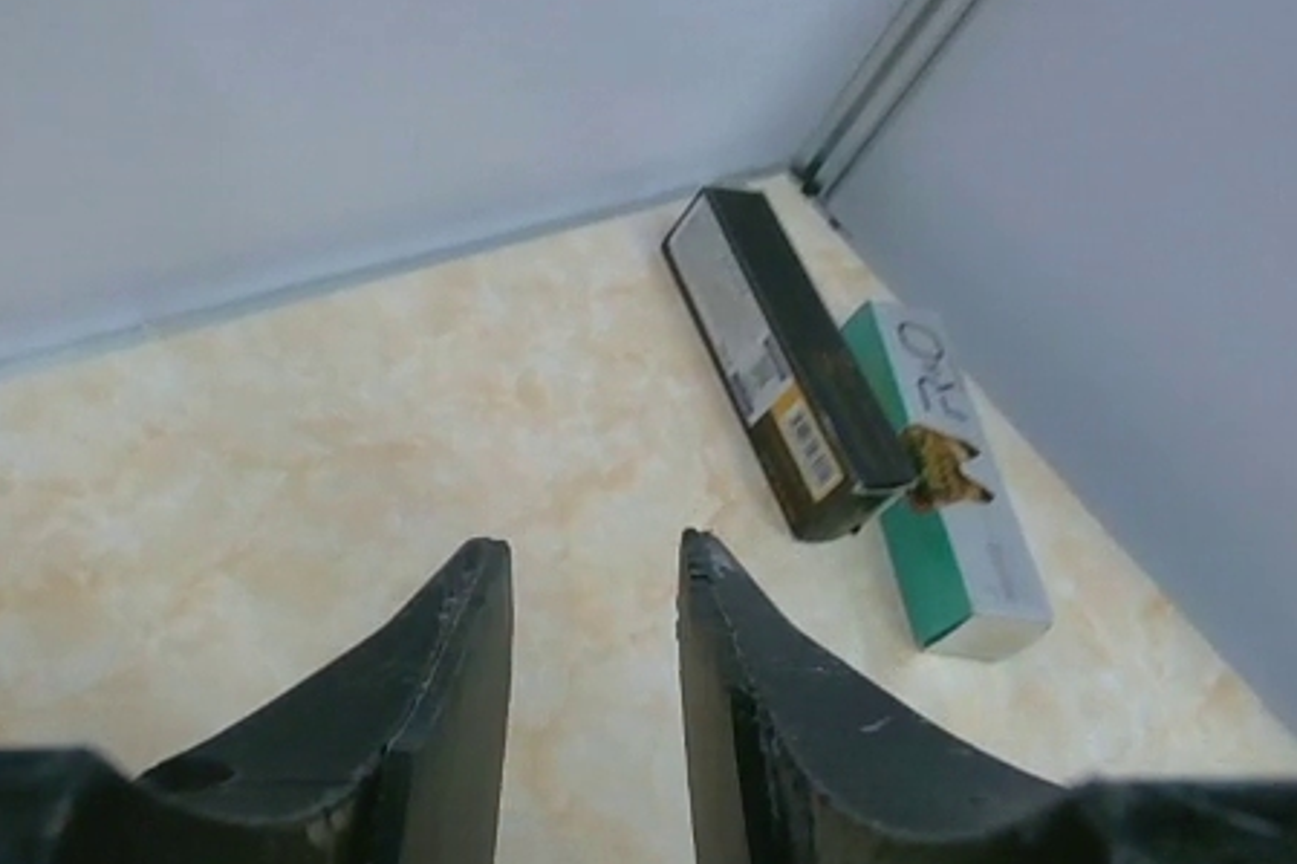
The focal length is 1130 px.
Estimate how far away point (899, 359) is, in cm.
57.3
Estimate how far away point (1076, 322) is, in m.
0.675
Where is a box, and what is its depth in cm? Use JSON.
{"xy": [977, 602], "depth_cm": 49.0}
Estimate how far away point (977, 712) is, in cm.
50.6
